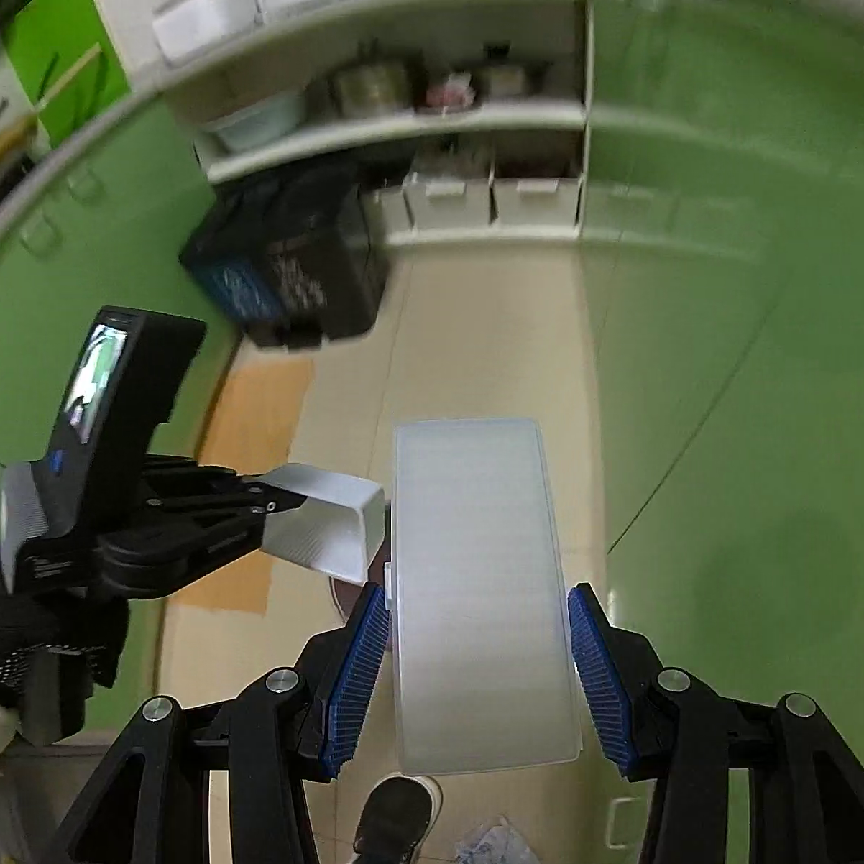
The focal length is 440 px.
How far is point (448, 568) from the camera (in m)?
0.120
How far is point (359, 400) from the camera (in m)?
0.941
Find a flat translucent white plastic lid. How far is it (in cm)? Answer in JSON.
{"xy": [478, 575], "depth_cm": 11.9}
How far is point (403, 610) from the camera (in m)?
0.116
